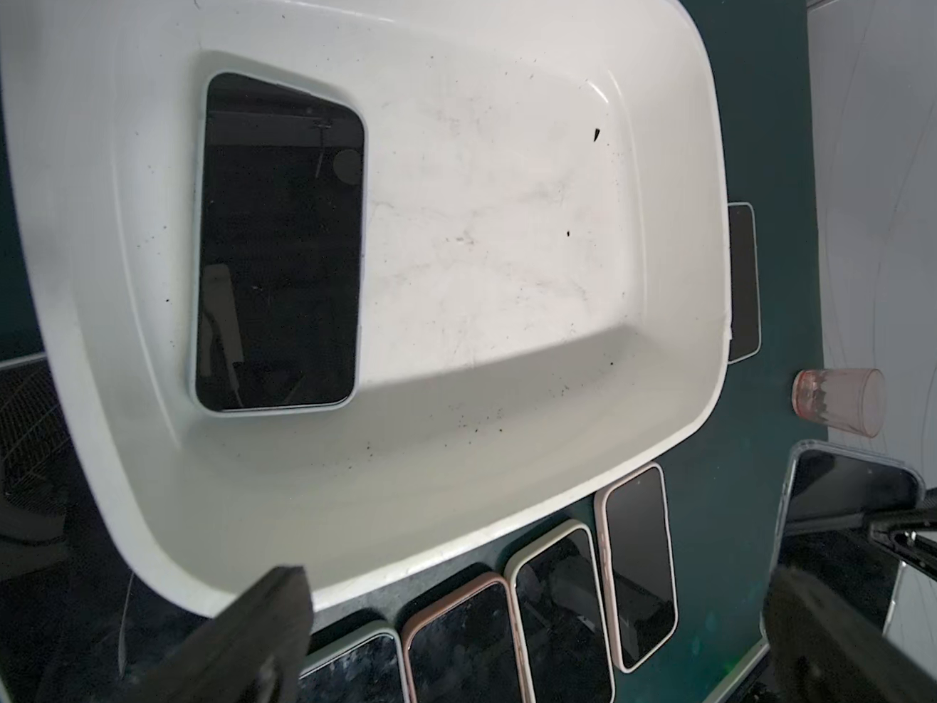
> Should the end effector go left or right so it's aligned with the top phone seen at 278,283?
left
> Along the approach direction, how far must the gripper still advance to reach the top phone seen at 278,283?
0.148 m
